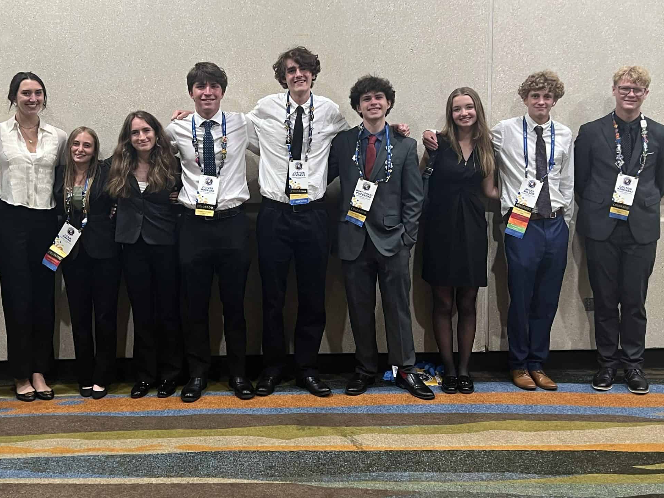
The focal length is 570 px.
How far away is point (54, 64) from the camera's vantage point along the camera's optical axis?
3.50m

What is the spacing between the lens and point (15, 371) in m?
3.18

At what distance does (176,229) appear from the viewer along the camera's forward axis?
318 centimetres

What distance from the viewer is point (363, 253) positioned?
3.23 m

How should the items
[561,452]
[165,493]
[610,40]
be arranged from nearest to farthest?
1. [165,493]
2. [561,452]
3. [610,40]

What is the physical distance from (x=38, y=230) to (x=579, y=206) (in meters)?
3.23

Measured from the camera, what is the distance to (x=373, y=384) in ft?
11.4

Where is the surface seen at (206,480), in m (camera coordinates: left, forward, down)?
(0.51, 2.26, 0.94)

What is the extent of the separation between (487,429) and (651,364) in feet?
5.76

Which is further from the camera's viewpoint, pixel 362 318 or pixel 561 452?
pixel 362 318

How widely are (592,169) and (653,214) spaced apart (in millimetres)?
435

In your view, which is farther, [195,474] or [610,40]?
[610,40]

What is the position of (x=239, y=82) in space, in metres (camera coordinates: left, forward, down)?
(0.60, 3.61, -1.07)

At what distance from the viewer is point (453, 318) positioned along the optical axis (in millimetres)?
3760

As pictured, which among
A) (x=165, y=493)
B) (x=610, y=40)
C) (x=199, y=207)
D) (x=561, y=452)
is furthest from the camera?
(x=610, y=40)

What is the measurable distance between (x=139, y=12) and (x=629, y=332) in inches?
142

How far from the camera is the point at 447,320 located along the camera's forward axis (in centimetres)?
344

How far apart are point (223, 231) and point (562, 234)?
1989mm

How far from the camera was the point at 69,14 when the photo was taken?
3490 mm

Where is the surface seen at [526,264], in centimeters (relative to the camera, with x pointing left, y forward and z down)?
(-114, 340, 9)

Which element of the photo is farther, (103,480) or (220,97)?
(220,97)

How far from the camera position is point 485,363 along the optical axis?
3.81 meters

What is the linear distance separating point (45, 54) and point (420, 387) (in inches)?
121
